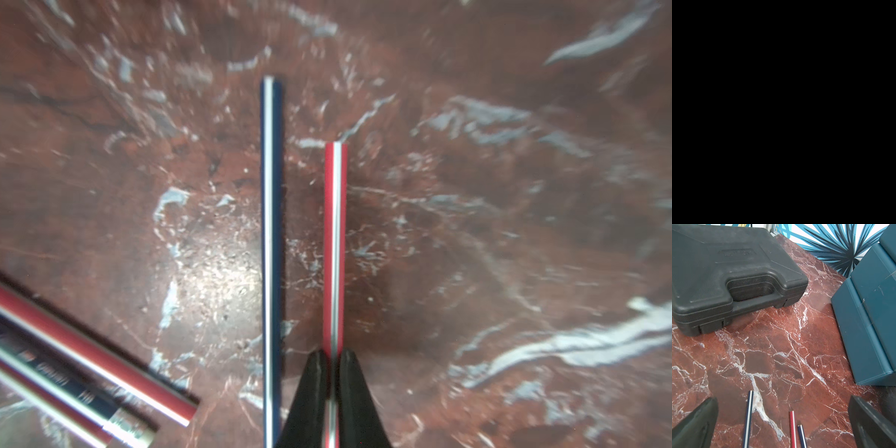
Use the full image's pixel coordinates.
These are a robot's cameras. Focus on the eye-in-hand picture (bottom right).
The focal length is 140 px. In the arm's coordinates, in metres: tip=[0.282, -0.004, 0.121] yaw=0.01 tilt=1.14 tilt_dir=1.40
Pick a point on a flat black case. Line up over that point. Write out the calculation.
Flat black case: at (714, 276)
Where the gripper would land: (751, 416)
Gap right in the image ~ -0.086 m
Gap up in the image ~ 0.156 m
Image right, in the arm's axes = (cos(yaw), sin(yaw)) = (cos(0.01), sin(0.01)) = (1.000, 0.010)
Image up, in the arm's axes = (-sin(yaw), cos(yaw)) = (-0.010, 1.000)
Move = gap right * image right + gap up * image up = -0.086 * (1.000, 0.010) + 0.156 * (-0.010, 1.000) = (-0.088, 0.155) m
Target = tip + move = (0.282, -0.004) + (-0.088, 0.155) = (0.194, 0.151) m
Distance to move = sqrt((-0.088)**2 + 0.155**2) = 0.178 m
Lined up before moving (within 0.02 m)? 0.178 >= 0.02, so no
